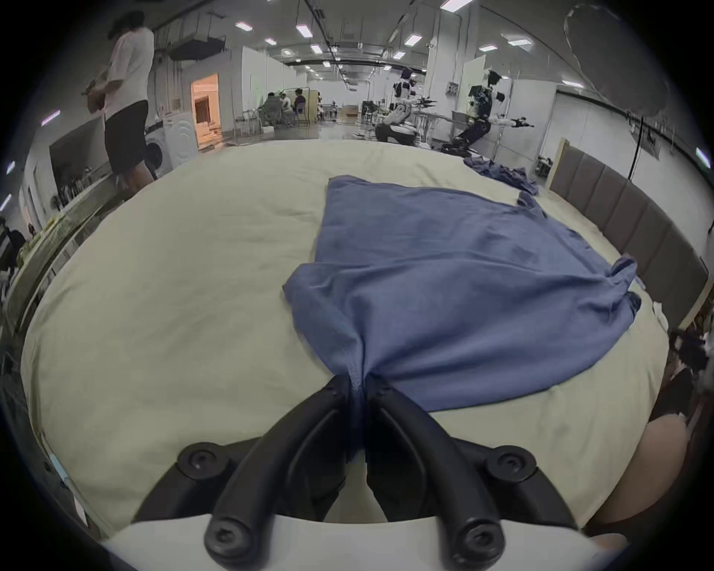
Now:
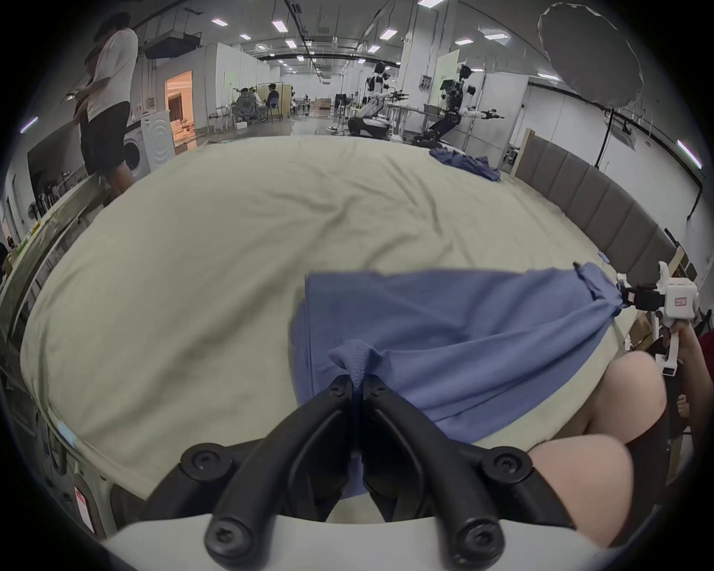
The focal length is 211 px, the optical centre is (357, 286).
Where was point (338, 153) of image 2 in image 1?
[365, 158]
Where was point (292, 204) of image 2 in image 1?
[300, 225]
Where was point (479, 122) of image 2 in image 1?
[508, 130]
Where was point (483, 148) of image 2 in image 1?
[513, 158]
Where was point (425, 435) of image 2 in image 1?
on the gripper
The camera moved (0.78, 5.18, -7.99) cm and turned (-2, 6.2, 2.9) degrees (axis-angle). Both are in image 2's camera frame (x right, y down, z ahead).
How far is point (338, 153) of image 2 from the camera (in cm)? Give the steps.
In image 1: (365, 158)
Lens distortion: too large to triangulate
Depth by eye ≈ 55.6 cm
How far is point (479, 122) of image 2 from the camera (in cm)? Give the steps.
In image 1: (508, 130)
Lens distortion: too large to triangulate
Depth by eye ≈ 229.5 cm
